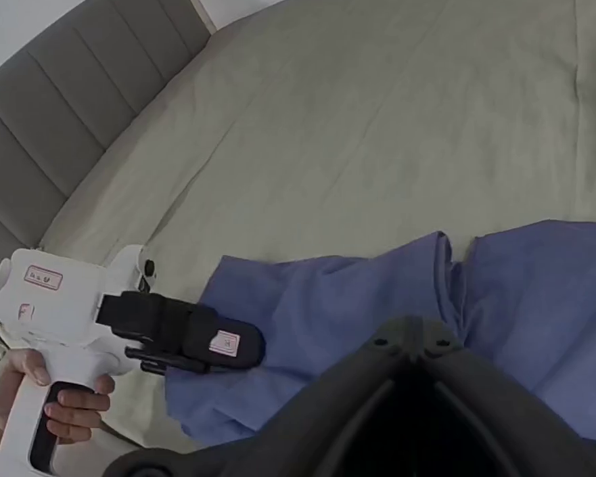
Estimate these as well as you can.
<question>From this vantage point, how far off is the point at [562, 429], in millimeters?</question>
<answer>52</answer>
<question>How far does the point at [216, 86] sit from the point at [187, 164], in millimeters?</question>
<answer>267</answer>
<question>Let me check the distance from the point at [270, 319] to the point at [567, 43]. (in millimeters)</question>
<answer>419</answer>
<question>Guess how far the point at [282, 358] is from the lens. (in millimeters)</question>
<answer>270</answer>
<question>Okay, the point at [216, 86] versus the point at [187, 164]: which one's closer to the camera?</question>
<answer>point at [187, 164]</answer>
